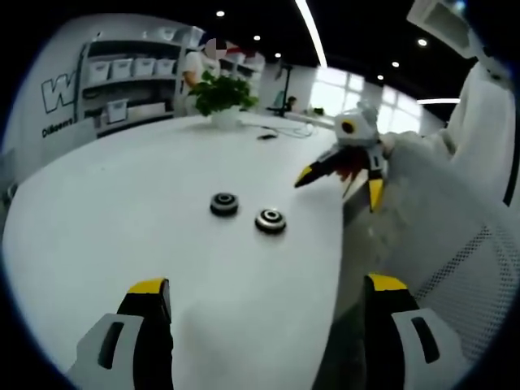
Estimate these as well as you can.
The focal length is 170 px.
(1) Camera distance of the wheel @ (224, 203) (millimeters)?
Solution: 245 mm
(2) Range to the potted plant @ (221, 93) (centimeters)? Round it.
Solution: 69 cm
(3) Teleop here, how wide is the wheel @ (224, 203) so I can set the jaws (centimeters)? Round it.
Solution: 4 cm
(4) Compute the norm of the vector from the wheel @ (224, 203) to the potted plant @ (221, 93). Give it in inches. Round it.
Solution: 27 in
